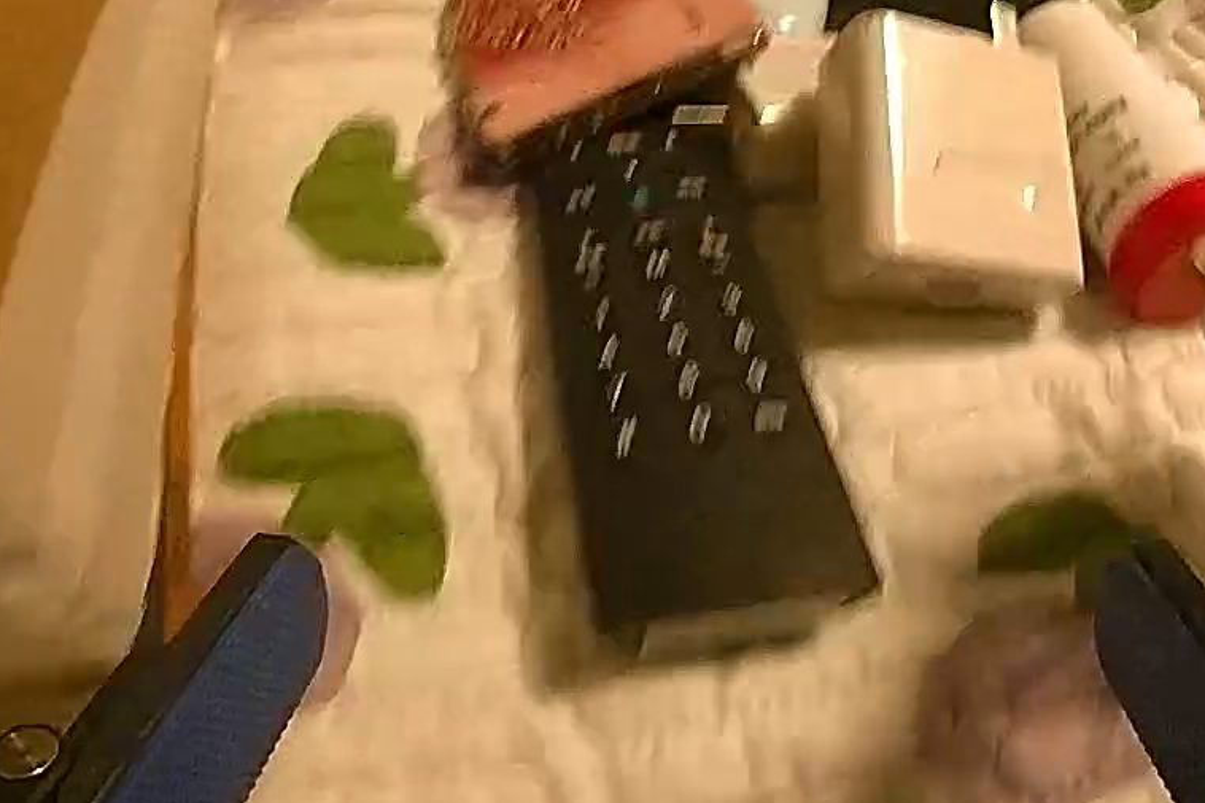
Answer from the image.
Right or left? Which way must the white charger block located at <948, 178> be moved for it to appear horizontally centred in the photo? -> left
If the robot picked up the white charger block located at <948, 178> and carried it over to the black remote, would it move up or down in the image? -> down
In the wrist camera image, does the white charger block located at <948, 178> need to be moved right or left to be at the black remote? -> left
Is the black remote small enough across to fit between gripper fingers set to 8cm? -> yes
